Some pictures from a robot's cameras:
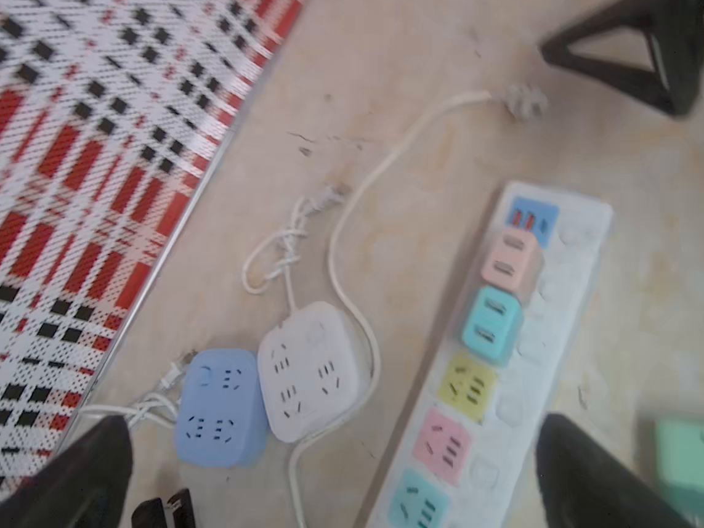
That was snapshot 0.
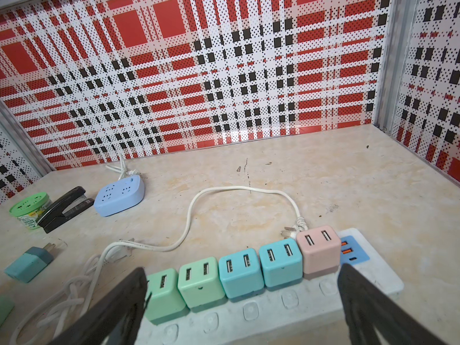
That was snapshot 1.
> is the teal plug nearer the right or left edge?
Left
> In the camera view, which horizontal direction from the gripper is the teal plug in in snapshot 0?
Right
